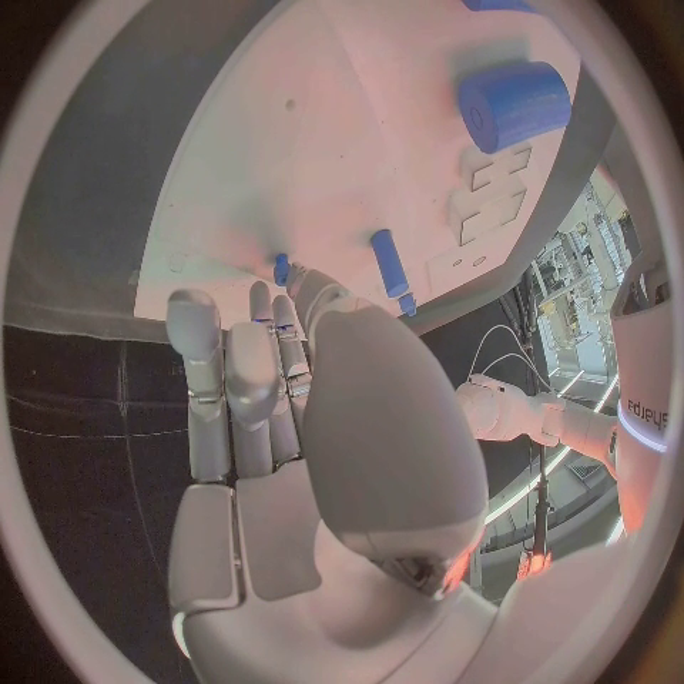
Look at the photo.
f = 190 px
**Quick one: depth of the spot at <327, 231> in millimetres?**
127

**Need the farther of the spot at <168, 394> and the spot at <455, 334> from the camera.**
spot at <455, 334>

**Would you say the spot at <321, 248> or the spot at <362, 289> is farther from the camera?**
spot at <362, 289>

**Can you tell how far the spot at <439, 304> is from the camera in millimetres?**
402

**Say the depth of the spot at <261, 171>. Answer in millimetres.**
75

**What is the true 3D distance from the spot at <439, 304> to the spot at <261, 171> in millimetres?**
427

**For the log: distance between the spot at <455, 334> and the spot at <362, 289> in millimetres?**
627

